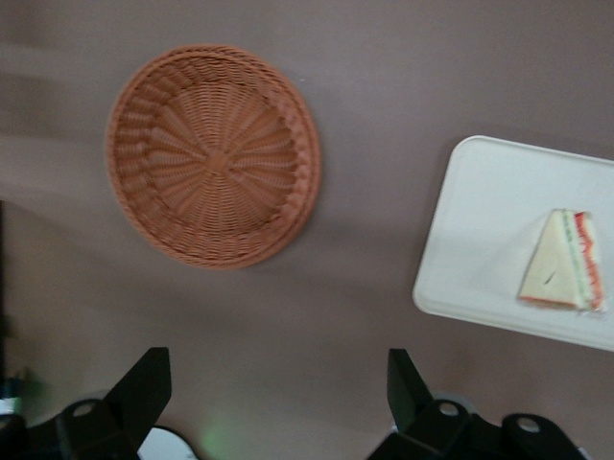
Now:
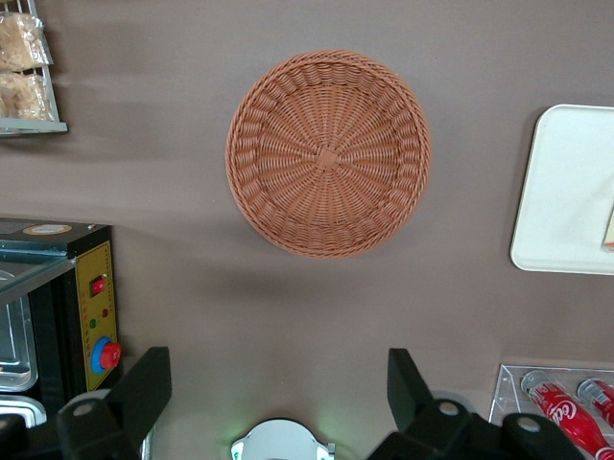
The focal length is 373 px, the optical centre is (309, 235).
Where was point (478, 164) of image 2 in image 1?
[385, 189]
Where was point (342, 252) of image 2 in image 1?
[220, 263]
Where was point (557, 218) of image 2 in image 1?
[469, 261]
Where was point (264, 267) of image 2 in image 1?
[152, 267]
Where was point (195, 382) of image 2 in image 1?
[76, 375]
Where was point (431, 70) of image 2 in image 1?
[340, 80]
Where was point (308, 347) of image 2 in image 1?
[192, 357]
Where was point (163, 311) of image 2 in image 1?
[48, 297]
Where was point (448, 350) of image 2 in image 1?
[340, 385]
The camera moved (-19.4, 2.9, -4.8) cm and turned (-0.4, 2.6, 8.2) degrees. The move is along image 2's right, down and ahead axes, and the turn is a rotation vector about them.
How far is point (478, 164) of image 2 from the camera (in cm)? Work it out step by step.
Same point in image 1: (385, 189)
Lens distortion: small
Corrected for the turn = (385, 189) rotated by (0.4, -2.6, -8.2) degrees = (360, 178)
Parallax in x = 360 - 478 = -118 px
Pixels from centre = 360 - 309 = 51 px
Depth = (focal length * move right - pixels from centre * move ahead) / parallax = (373 * (-19.4) - 51 * (-4.8)) / (-118) = (-7236.2 - (-244.8)) / (-118) = -6991.4 / (-118) = 59.2 cm
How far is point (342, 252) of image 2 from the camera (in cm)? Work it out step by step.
Same point in image 1: (220, 263)
Lens distortion: small
Corrected for the turn = (220, 263) rotated by (0.4, -2.6, -8.2) degrees = (207, 274)
Parallax in x = 207 - 342 = -135 px
Pixels from centre = 207 - 309 = -102 px
Depth = (focal length * move right - pixels from centre * move ahead) / parallax = (373 * (-19.4) - (-102) * (-4.8)) / (-135) = (-7236.2 - 489.6) / (-135) = -7725.8 / (-135) = 57.2 cm
